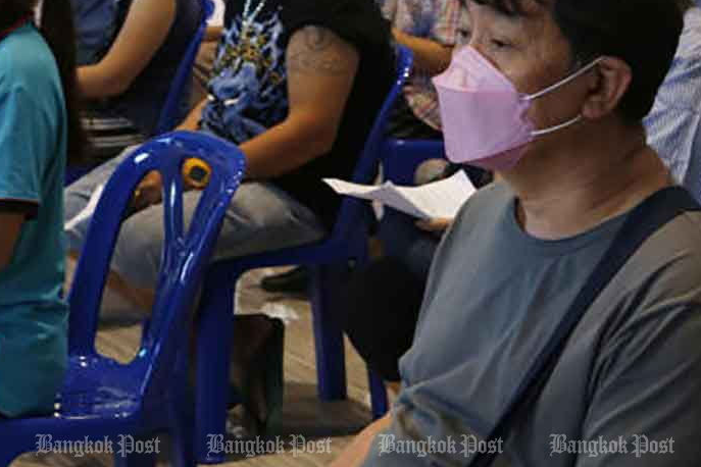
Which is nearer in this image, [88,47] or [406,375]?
[406,375]

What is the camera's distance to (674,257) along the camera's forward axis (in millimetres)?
1571

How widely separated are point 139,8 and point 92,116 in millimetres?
259

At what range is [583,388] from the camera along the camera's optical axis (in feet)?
5.17

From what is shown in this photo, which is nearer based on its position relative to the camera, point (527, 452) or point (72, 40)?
point (527, 452)

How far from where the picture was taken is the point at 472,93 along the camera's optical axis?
170cm

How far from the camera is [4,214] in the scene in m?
2.44

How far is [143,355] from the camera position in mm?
2630

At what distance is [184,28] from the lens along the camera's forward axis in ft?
13.5

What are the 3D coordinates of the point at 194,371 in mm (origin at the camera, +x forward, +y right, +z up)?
(3575, -285, -253)

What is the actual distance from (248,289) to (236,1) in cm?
112

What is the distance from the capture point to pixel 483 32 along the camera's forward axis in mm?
1693

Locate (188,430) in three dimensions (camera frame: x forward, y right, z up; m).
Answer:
(2.79, -0.23, -0.28)

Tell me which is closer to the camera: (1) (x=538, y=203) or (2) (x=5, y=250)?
(1) (x=538, y=203)

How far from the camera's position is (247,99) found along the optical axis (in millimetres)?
3529

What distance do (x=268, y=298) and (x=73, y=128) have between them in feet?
6.22

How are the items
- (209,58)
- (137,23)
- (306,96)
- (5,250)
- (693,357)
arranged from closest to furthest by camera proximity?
(693,357) → (5,250) → (306,96) → (137,23) → (209,58)

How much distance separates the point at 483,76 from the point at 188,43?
2504 millimetres

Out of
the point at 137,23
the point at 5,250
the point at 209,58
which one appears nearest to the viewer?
the point at 5,250

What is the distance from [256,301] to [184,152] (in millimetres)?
1827

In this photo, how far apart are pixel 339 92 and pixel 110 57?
0.76m

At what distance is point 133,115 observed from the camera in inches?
163

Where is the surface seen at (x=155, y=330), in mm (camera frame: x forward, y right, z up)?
(2588, -257, -129)
